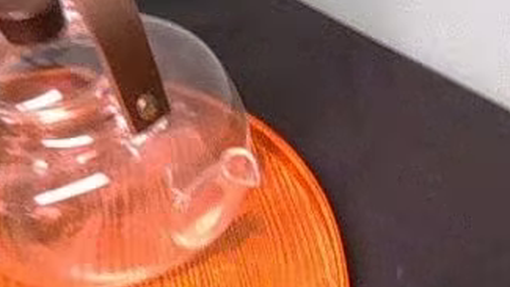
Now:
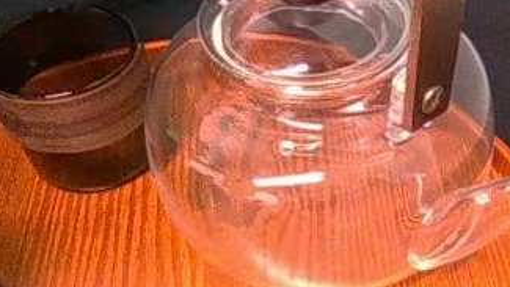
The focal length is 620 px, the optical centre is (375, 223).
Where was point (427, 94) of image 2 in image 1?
[140, 103]
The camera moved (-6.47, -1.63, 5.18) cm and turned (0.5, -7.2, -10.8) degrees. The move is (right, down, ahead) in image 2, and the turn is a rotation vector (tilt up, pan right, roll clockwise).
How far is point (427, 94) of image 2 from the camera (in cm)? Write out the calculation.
Same point in image 1: (140, 103)
Lens distortion: small
Without the rotation = (140, 103) rotated by (-0.5, 7.2, 10.8) degrees = (250, 80)
Disparity in x = 250 - 427 = -177 px
Pixels from centre = 250 - 375 = -125 px
Depth = (focal length * move right - pixels from centre * move ahead) / disparity = (620 * (-6.47) - (-125) * 5.18) / (-177) = (-4011.4 - (-647.5)) / (-177) = -3363.9 / (-177) = 19.0 cm
